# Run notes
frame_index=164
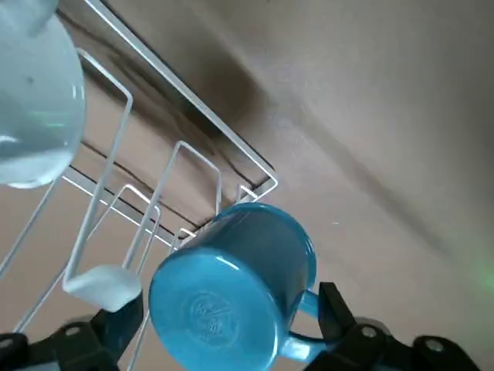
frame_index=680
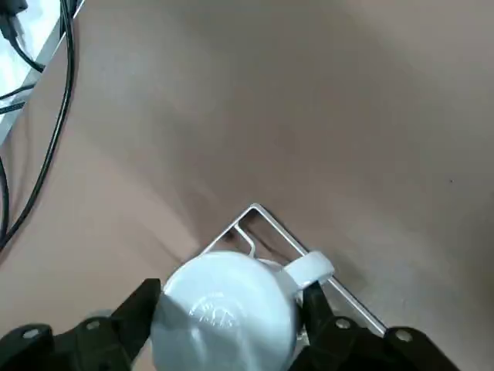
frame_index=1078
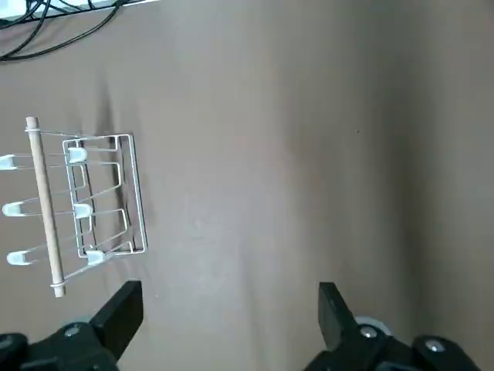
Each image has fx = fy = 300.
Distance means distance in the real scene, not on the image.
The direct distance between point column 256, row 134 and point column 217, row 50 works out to 17 centimetres.
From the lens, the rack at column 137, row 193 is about 57 centimetres away.
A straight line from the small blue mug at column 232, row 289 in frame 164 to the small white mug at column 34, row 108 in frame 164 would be 10 centimetres long.
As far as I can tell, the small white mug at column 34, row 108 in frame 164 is 10 centimetres from the camera.
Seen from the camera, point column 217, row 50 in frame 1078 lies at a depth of 55 centimetres.
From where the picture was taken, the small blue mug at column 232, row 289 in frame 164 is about 12 centimetres away.
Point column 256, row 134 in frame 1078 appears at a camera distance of 56 centimetres.
